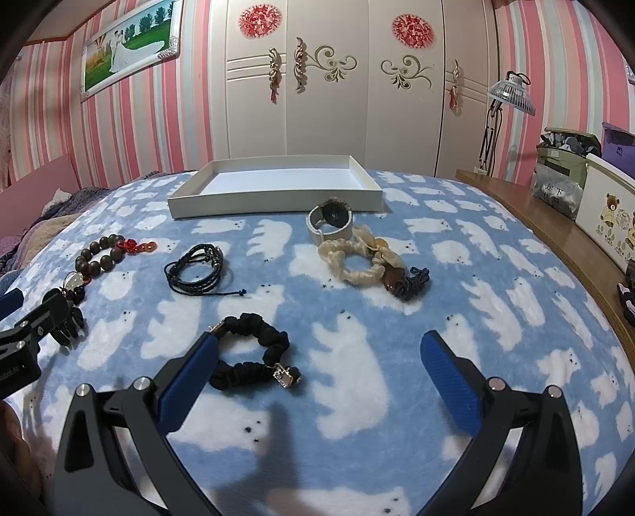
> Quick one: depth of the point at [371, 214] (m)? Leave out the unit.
0.352
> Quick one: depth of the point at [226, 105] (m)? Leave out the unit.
0.995
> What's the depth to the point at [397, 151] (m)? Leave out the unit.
1.129
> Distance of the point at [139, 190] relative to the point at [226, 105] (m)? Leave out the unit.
0.817
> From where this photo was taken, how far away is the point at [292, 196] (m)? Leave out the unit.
0.331
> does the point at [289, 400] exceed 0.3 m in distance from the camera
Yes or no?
No.
